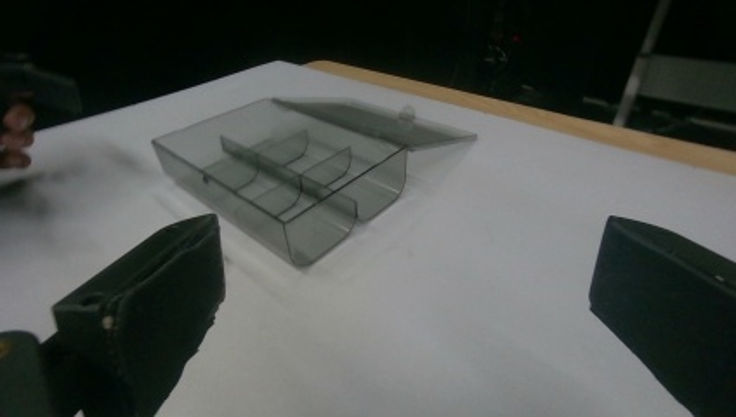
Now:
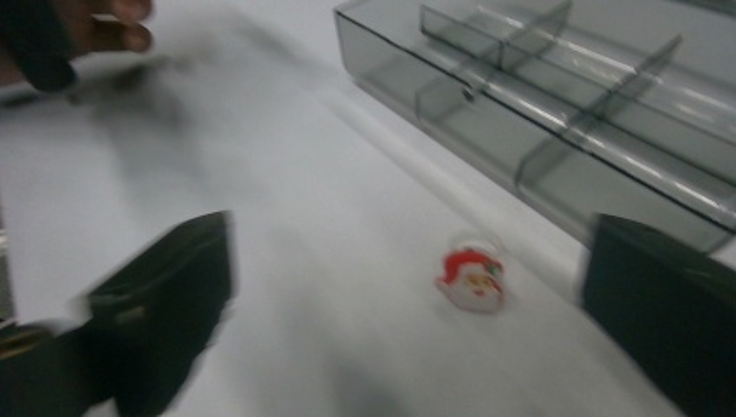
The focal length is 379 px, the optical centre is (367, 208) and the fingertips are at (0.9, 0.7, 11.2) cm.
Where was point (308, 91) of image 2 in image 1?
[142, 188]
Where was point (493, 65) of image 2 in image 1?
[260, 168]
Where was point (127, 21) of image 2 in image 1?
[11, 149]
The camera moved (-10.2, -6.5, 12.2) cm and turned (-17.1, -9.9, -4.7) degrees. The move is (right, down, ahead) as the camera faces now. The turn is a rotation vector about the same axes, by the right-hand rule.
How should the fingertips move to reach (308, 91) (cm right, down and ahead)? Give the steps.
Same point in image 1: (142, 188)
Lens distortion: small
Without the rotation = (142, 188) rotated by (17.1, 9.9, 4.7) degrees = (219, 60)
Disparity in x = 219 - 308 = -89 px
Pixels from centre = 219 - 367 = -148 px
Depth = (focal length * move right - pixels from centre * move ahead) / disparity = (379 * (-10.2) - (-148) * 12.2) / (-89) = (-3865.8 - (-1805.6)) / (-89) = -2060.2 / (-89) = 23.1 cm
Right of the camera = (x - centre x) * depth / focal length = (308 - 367) * 23.1 / 379 = -3.6 cm
Down from the camera = (y - centre y) * depth / focal length = (91 - 208) * 23.1 / 379 = -7.1 cm
From the fingertips = (right, down, depth) - fingertips = (-3.6, -7.1, 23.1) - (0.9, 0.7, 11.2) = (-4.5, -7.8, 11.9) cm
Between the fingers? no
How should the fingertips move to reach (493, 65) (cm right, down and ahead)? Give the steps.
Same point in image 1: (260, 168)
Lens distortion: small
Without the rotation = (260, 168) rotated by (17.1, 9.9, 4.7) degrees = (331, 43)
Disparity in x = 331 - 493 = -162 px
Pixels from centre = 331 - 367 = -36 px
Depth = (focal length * move right - pixels from centre * move ahead) / disparity = (379 * (-10.2) - (-36) * 12.2) / (-162) = (-3865.8 - (-439.2)) / (-162) = -3426.6 / (-162) = 21.2 cm
Right of the camera = (x - centre x) * depth / focal length = (493 - 367) * 21.2 / 379 = 7.0 cm
Down from the camera = (y - centre y) * depth / focal length = (65 - 208) * 21.2 / 379 = -8.0 cm
From the fingertips = (right, down, depth) - fingertips = (7.0, -8.0, 21.2) - (0.9, 0.7, 11.2) = (6.1, -8.7, 10.0) cm
Between the fingers? no
